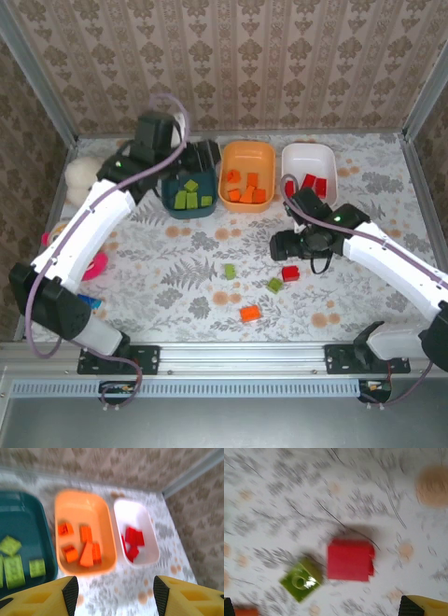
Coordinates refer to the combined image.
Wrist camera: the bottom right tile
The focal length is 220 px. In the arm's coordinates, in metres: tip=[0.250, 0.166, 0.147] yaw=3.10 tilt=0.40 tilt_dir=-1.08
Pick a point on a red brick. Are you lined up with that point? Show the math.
Red brick: at (351, 560)
Going straight down, the gripper lands at: (339, 552)
Error right in the picture ≈ 0.009 m
Error up in the picture ≈ -0.007 m
Picture right, in the arm's axes = (cos(yaw), sin(yaw)) = (cos(3.10), sin(3.10)) = (-0.999, 0.042)
Picture up, in the arm's axes = (-sin(yaw), cos(yaw)) = (-0.042, -0.999)
Move = error right · picture right + error up · picture up = 0.009 · (-0.999, 0.042) + (-0.007) · (-0.042, -0.999) = (-0.009, 0.007) m
Target = tip + move = (0.250, 0.166) + (-0.009, 0.007) = (0.241, 0.173) m
Length of the move = √((-0.009)² + 0.007²) = 0.011 m
Lined up (within 0.02 m)? 0.011 < 0.02, so yes
